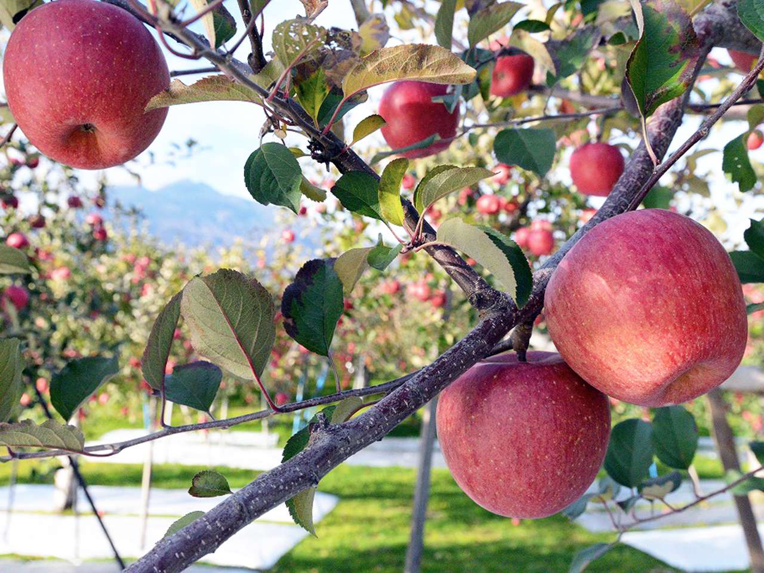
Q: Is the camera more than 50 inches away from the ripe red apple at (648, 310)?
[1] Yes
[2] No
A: 2
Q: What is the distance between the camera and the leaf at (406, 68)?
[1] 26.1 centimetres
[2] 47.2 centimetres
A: 2
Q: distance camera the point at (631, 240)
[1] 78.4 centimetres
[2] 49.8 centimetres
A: 2
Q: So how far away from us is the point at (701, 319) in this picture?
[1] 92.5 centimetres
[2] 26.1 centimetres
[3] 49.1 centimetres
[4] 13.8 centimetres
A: 3
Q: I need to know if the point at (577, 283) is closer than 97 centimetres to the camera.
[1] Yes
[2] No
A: 1
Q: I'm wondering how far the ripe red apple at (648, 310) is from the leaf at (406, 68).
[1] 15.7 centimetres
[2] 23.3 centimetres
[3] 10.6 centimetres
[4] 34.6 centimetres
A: 1
